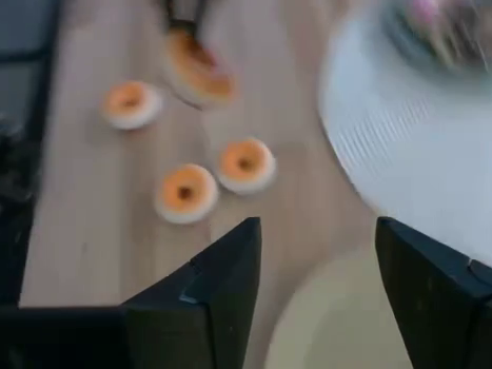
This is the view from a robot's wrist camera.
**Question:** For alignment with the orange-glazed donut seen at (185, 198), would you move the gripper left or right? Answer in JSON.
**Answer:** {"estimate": "left"}

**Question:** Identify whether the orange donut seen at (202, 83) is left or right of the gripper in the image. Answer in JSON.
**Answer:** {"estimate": "left"}

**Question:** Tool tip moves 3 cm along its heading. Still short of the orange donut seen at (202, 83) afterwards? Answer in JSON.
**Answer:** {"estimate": true}

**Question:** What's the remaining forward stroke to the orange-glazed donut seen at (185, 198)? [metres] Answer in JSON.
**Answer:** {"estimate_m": 0.147}

